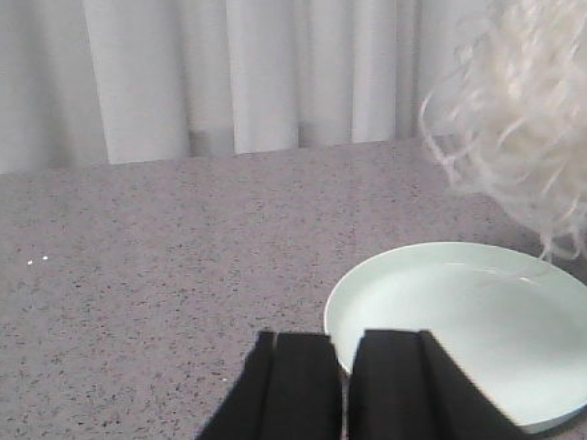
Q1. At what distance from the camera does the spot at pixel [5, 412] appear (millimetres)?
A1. About 395 millimetres from the camera.

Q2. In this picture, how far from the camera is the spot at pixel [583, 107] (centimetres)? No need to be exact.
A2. It's about 28 centimetres away.

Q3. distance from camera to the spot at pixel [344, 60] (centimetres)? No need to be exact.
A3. Approximately 70 centimetres.

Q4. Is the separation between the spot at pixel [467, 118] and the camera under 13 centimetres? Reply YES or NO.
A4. NO

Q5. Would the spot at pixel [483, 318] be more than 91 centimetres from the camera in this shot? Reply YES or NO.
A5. NO

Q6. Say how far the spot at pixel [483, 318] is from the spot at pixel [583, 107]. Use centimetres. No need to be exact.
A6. approx 19 centimetres

